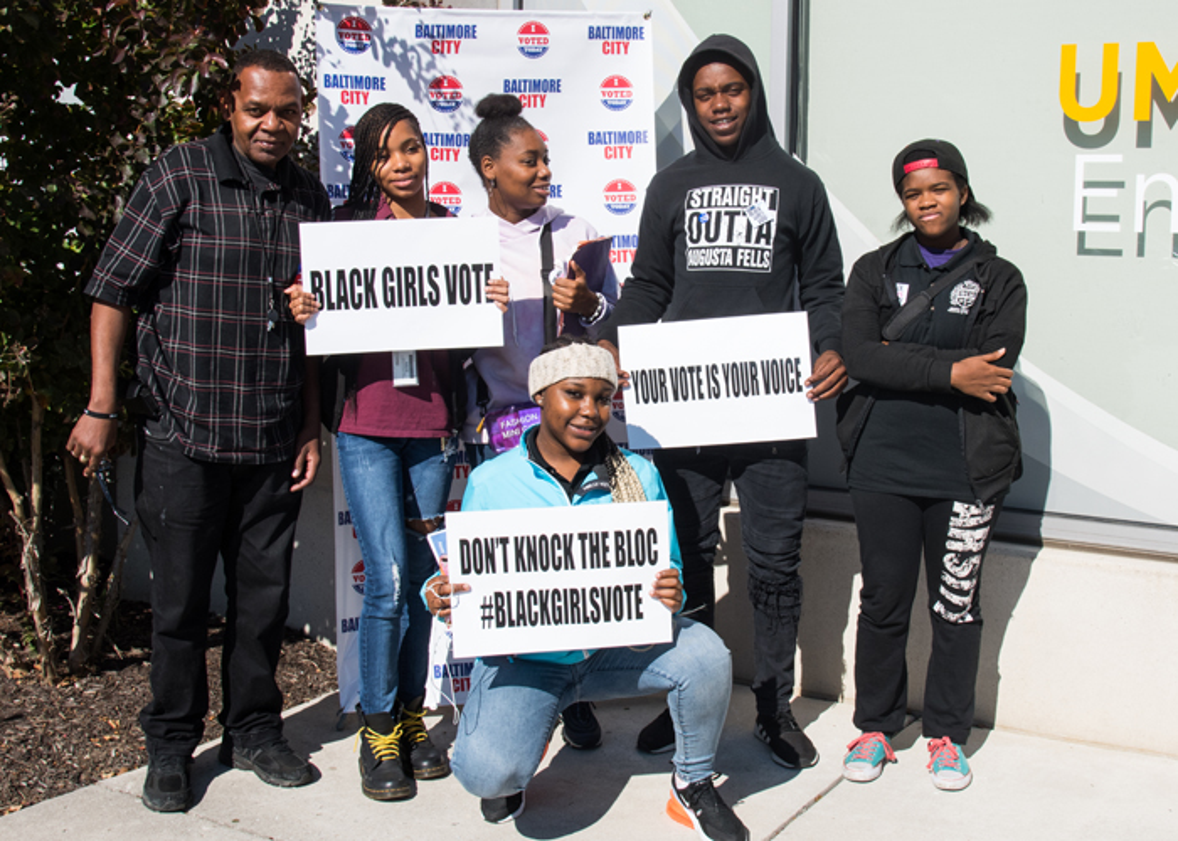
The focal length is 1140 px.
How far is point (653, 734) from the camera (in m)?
4.004
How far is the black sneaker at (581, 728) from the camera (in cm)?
404.3
